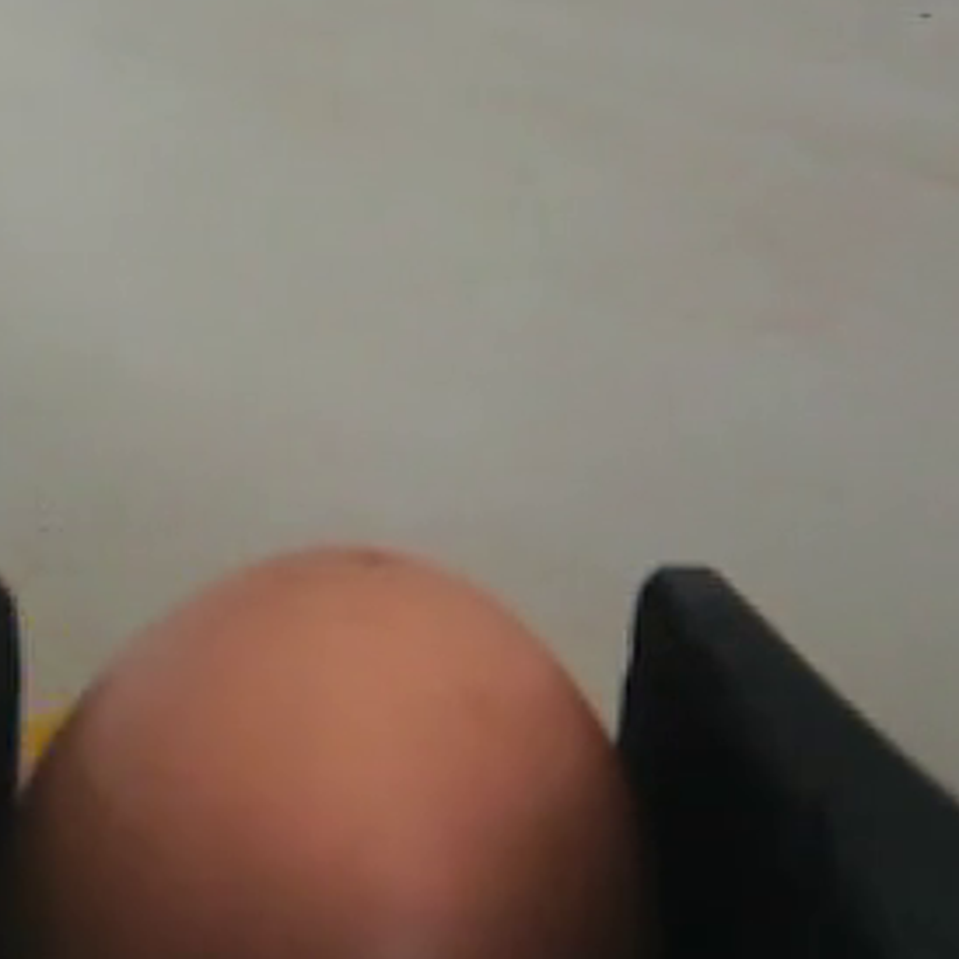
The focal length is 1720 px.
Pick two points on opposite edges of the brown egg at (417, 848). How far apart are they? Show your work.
Actual size ≈ 3.6 cm
Endpoints: (12, 848), (638, 848)
Apparent size = 638 - 12 = 626 px
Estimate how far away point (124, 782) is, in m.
0.10
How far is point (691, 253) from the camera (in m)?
0.32
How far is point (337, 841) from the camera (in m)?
0.09
